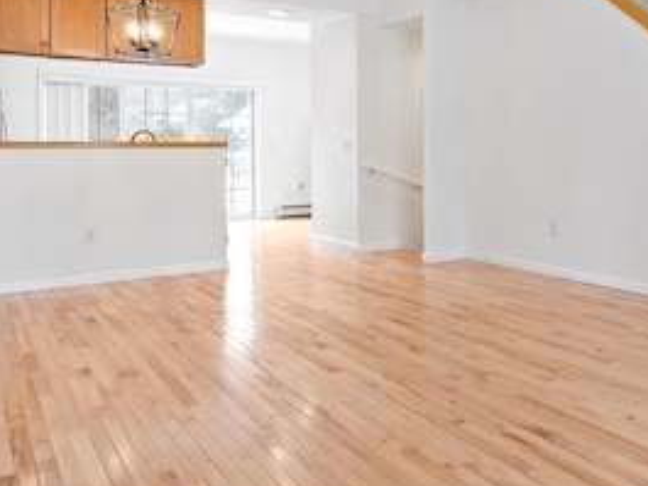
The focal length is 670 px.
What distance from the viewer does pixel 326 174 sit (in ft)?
24.8

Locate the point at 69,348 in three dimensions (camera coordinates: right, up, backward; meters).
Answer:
(-1.30, -0.55, -4.21)

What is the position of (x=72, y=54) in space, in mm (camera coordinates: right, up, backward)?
(-2007, 1615, -6224)

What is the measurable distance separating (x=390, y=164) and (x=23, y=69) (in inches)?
177

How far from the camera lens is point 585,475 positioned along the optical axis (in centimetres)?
211

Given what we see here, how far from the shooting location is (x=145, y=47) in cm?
500

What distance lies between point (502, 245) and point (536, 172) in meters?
0.83

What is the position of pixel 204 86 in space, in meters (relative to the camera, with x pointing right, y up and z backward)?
(-1.70, 2.42, -10.80)

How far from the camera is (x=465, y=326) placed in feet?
13.3

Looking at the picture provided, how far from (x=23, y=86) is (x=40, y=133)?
0.55 metres

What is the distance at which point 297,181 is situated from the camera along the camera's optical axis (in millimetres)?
11727

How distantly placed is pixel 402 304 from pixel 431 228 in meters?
1.80

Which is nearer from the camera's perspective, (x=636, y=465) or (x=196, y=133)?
(x=636, y=465)

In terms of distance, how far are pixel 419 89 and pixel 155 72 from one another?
4235mm

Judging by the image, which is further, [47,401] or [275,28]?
[275,28]

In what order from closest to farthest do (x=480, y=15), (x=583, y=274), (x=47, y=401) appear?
(x=47, y=401), (x=583, y=274), (x=480, y=15)

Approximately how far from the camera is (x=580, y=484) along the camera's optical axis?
80.9 inches

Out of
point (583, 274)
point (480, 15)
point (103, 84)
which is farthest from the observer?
point (103, 84)

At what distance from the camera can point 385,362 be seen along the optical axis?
11.4ft

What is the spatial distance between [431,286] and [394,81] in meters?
2.78

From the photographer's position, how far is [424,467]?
7.57 feet

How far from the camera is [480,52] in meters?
6.10

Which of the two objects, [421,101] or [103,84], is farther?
[103,84]
